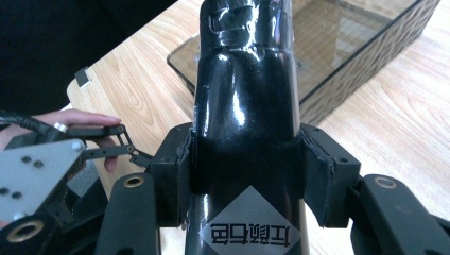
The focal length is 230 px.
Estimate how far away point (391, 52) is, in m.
0.247
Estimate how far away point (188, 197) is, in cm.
8.3
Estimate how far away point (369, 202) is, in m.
0.062
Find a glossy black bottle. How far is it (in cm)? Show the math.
Pixel: (245, 126)
Edges: (193, 126), (298, 126)
Apparent size = 298 - 193 = 105 px
Real size ≈ 4.0 cm
Depth = focal length * real size / apparent size = 230 * 4.0 / 105 = 8.8 cm
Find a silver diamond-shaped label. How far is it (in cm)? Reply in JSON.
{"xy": [248, 230], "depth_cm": 7.7}
